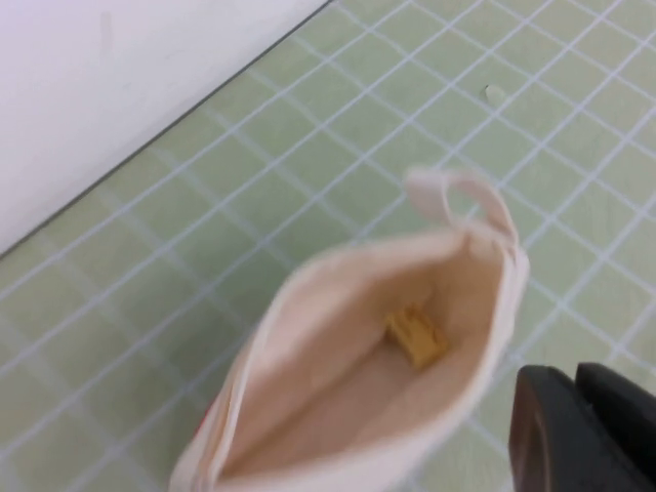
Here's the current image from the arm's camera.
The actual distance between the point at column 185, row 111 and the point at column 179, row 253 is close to 12.1 cm.
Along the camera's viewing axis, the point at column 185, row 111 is 45.9 cm out.
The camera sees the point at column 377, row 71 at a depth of 48.6 cm.
